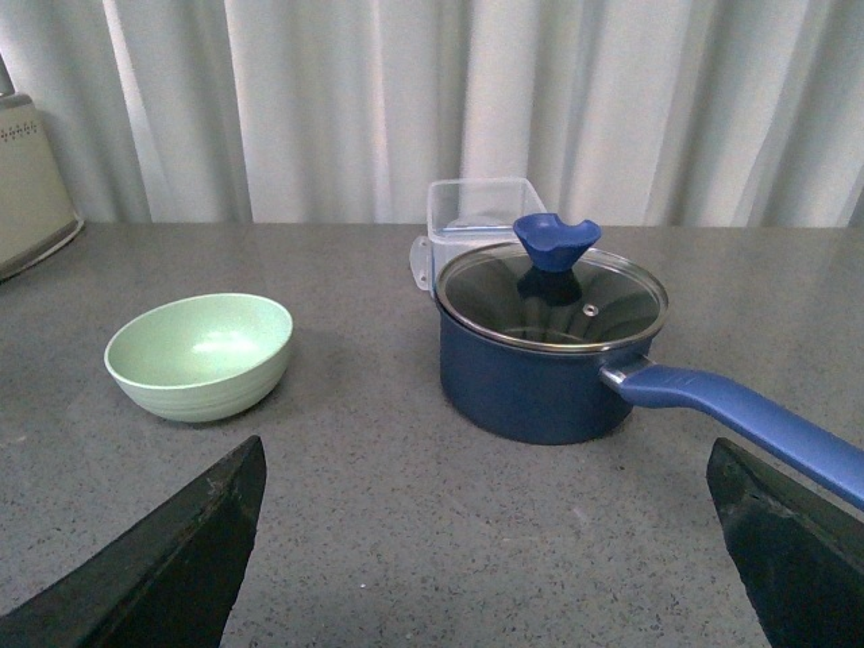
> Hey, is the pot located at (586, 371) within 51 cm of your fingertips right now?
yes
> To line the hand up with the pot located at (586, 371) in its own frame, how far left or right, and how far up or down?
8.8 cm to the right; 12.1 cm down
